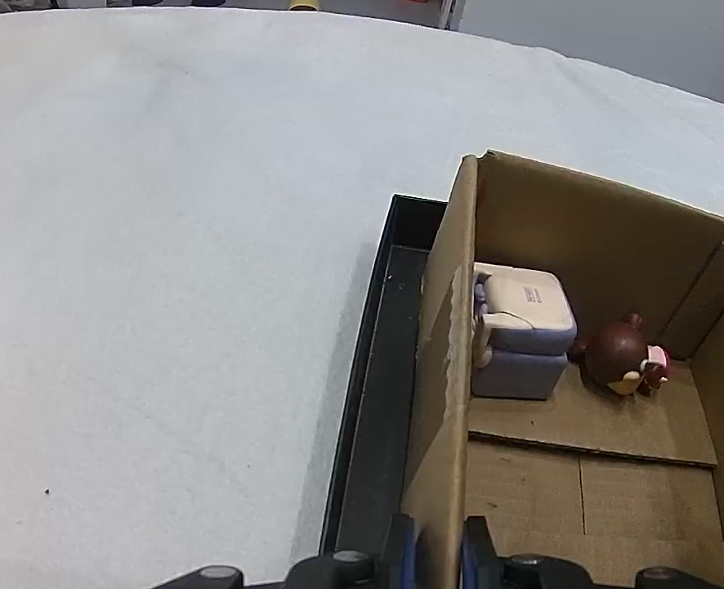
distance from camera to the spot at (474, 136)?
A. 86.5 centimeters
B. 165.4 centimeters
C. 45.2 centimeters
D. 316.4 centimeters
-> C. 45.2 centimeters
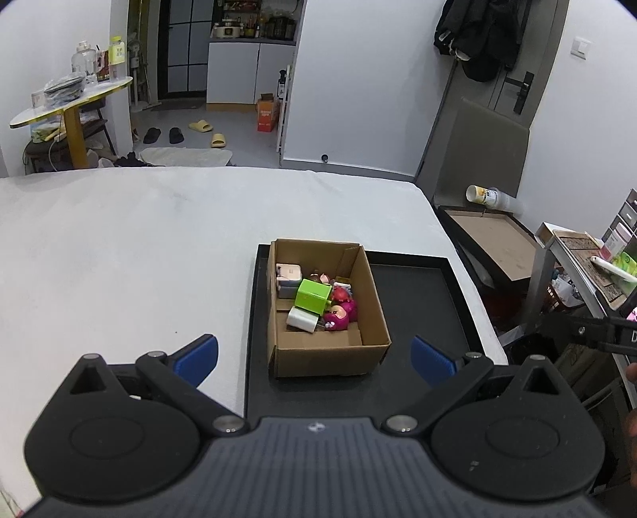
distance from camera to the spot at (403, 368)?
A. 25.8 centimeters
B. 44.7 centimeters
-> B. 44.7 centimeters
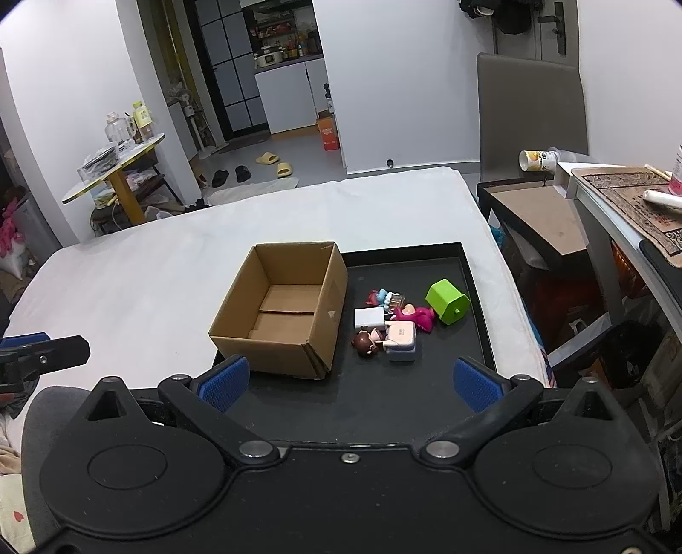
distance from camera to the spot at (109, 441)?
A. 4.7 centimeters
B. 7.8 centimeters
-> A. 4.7 centimeters
